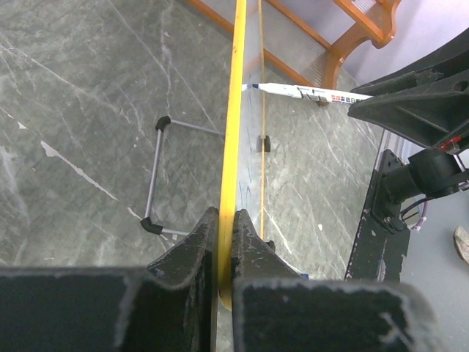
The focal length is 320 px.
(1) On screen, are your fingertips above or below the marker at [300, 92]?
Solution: below
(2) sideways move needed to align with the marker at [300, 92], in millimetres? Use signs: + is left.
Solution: -52
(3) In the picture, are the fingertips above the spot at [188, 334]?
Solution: yes
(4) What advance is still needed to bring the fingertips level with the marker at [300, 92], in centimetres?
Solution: 13.6
